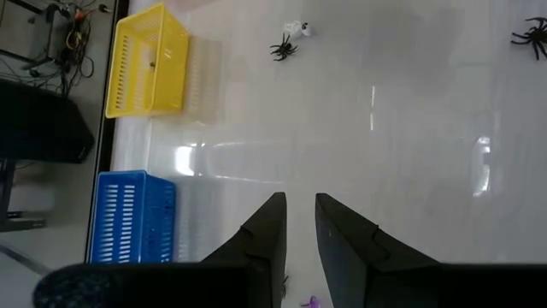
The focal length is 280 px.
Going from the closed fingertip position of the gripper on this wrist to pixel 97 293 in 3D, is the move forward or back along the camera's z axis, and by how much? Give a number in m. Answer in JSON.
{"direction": "back", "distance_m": 0.074}

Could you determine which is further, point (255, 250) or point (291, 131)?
point (291, 131)

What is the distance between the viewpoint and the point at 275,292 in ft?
0.220

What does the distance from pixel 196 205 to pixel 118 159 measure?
0.210m

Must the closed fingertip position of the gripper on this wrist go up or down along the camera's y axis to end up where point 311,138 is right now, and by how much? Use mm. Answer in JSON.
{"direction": "up", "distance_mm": 39}

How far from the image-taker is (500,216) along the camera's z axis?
0.207 meters

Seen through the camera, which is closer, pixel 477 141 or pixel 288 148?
pixel 477 141

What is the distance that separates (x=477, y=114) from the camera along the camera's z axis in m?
0.222

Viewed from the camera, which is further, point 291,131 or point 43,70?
point 43,70

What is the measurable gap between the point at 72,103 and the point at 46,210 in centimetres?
102.6

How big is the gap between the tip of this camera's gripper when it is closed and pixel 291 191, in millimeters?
193

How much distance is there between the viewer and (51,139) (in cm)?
196.8

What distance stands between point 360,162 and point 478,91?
111 mm

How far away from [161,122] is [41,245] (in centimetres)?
297.3

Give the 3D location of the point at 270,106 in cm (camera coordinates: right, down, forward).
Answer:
(-0.6, -5.9, 32.8)

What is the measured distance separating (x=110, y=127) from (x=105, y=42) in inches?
92.02

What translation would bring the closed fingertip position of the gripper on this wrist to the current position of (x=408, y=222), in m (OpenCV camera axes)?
(0.105, 0.038, 0.130)

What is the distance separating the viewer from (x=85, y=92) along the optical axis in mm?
2401

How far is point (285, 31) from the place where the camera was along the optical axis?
0.327 m

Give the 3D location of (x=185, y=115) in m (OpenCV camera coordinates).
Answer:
(-0.132, -0.061, 0.405)

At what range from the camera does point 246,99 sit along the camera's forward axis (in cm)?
34.8

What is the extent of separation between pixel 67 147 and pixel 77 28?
4.112 feet

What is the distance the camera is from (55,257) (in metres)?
2.344

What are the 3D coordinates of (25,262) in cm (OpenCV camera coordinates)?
(-241.3, 101.6, 263.7)

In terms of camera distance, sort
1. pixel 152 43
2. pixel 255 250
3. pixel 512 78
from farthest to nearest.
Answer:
1. pixel 152 43
2. pixel 512 78
3. pixel 255 250

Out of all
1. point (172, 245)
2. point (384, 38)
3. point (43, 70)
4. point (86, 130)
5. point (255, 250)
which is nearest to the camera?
point (255, 250)

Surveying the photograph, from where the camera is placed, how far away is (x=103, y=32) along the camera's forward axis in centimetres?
235.7
